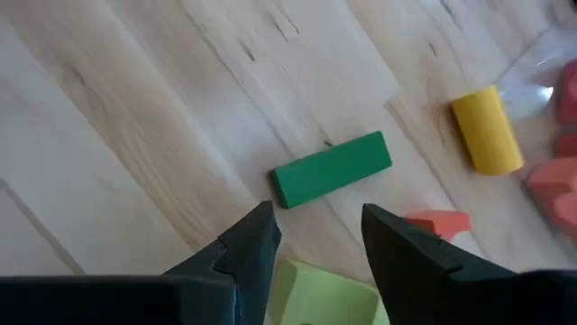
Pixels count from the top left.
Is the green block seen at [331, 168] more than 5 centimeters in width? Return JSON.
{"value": false}
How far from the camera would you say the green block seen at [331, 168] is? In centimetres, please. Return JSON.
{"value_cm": 17.0}
